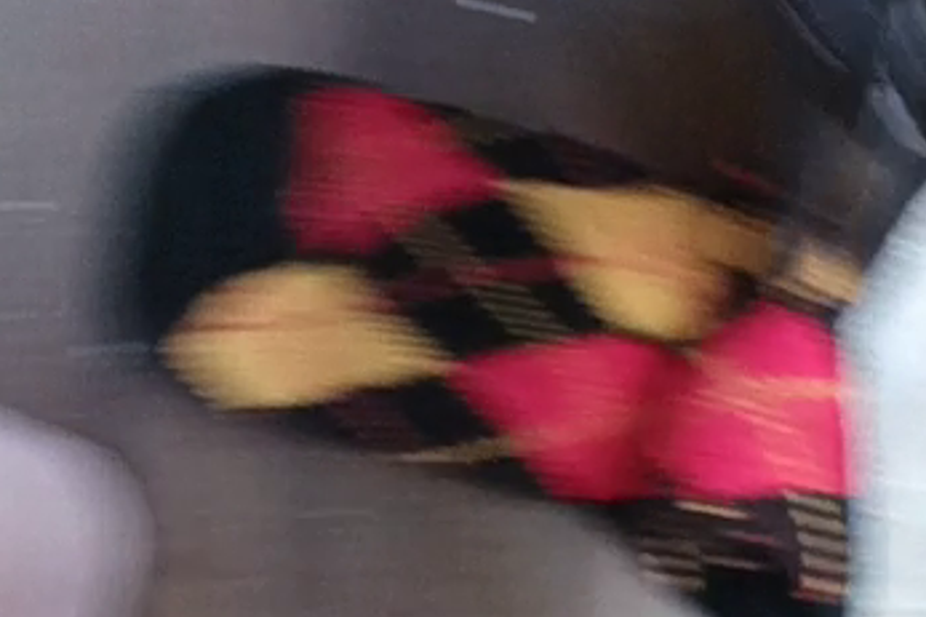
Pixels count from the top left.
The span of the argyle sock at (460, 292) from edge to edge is 7.2 cm.
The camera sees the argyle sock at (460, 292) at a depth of 17.5 cm.
